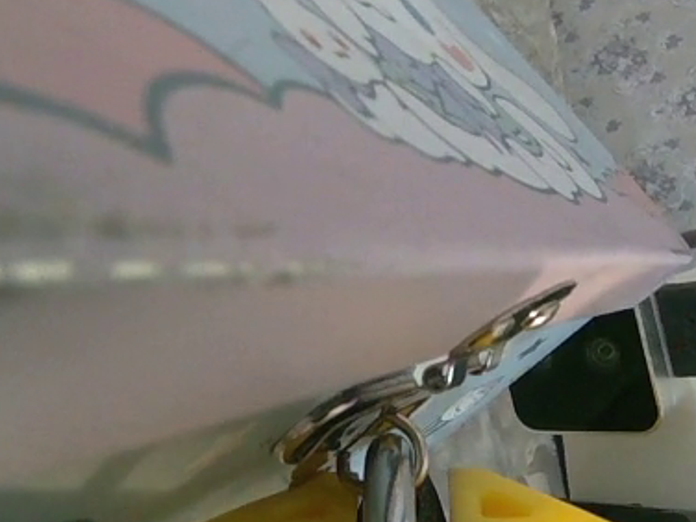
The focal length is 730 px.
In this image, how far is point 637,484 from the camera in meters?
0.162

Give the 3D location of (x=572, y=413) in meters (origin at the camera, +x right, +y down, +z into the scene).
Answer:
(0.052, 0.035, 0.167)

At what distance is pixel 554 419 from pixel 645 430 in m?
0.021

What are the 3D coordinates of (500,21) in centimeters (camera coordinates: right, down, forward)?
(10.3, -16.1, 48.0)

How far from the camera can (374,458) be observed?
7.2cm

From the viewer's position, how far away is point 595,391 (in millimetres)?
162

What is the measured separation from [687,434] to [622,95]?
1.656 ft

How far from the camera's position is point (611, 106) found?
0.606m

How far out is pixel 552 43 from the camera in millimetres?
584

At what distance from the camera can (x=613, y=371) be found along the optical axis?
0.159 m

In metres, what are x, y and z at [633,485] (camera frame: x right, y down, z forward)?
(0.065, 0.051, 0.163)

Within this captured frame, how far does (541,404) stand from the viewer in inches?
6.77

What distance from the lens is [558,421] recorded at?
171mm

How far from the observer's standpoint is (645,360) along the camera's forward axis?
0.154 metres
